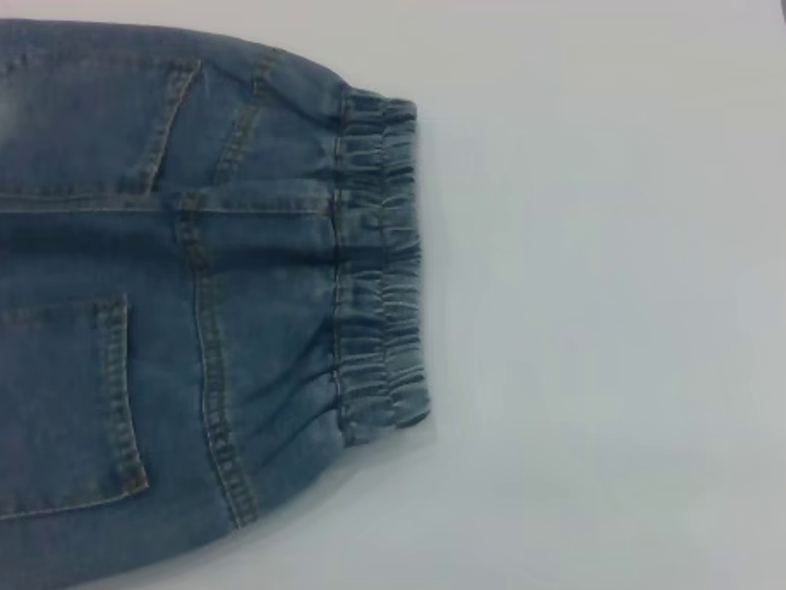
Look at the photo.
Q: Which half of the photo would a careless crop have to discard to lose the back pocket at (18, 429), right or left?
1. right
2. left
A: 2
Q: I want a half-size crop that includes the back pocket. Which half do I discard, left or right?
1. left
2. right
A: 2
